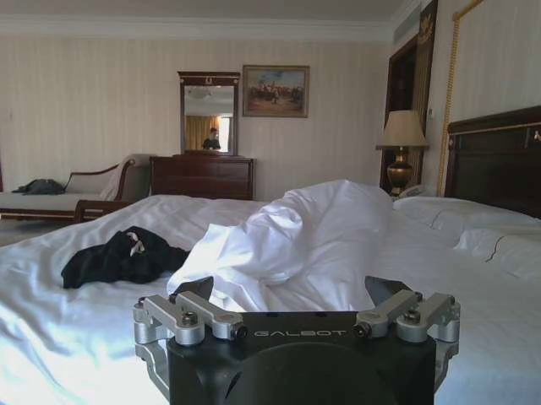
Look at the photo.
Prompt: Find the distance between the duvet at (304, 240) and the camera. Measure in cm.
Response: Roughly 72.9 centimeters.

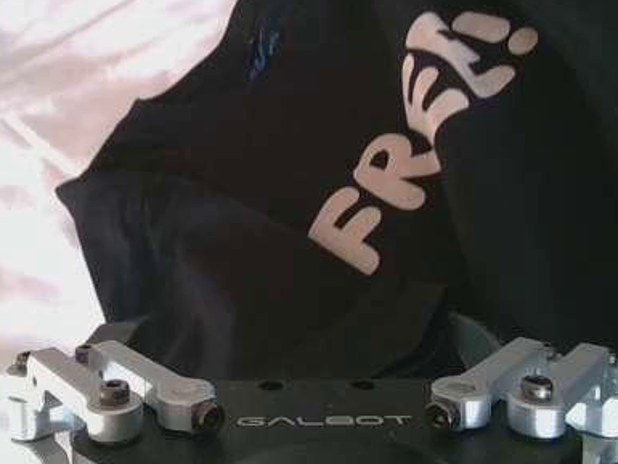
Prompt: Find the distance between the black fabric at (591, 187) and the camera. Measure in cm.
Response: Roughly 23.8 centimeters.

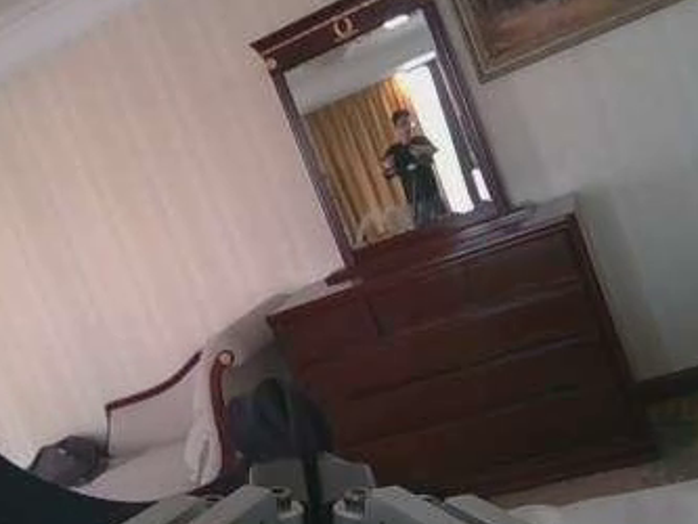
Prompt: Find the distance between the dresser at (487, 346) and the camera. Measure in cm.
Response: Roughly 293.5 centimeters.

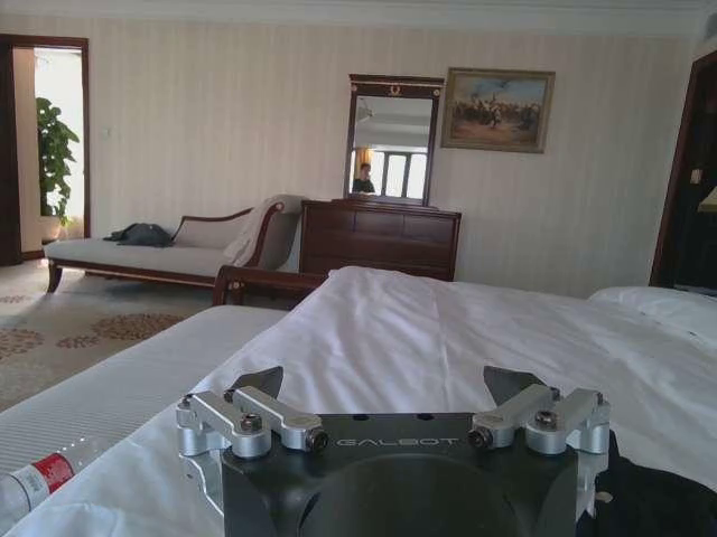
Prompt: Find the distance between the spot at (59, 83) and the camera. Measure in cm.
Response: Roughly 424.6 centimeters.

